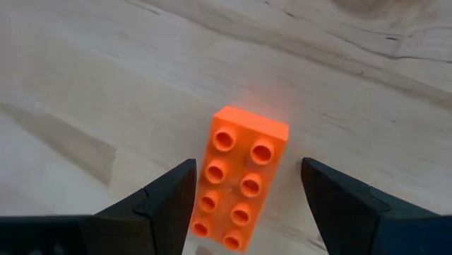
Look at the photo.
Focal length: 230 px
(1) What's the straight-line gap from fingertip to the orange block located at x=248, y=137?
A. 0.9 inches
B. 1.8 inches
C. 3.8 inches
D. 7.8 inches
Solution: A
